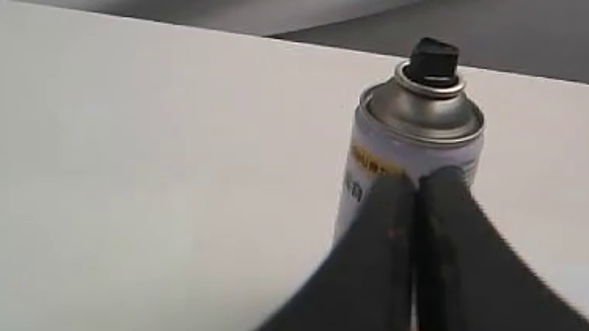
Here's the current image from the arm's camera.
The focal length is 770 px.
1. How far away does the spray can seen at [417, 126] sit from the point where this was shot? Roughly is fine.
33 cm
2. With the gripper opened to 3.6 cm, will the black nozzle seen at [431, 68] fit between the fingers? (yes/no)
yes
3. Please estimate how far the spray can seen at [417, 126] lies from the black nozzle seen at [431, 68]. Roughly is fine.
3 cm
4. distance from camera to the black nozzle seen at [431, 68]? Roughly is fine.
34 cm
